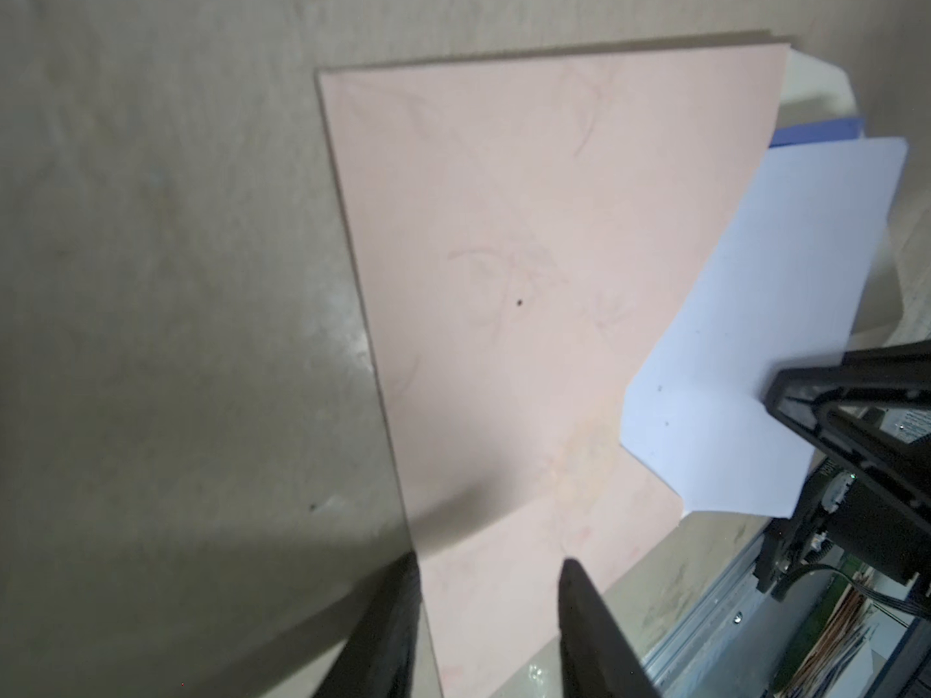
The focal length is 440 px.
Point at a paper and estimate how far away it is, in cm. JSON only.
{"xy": [767, 312], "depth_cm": 12.8}
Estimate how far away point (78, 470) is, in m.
0.054
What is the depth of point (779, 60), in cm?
10.6
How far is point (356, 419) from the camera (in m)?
0.075
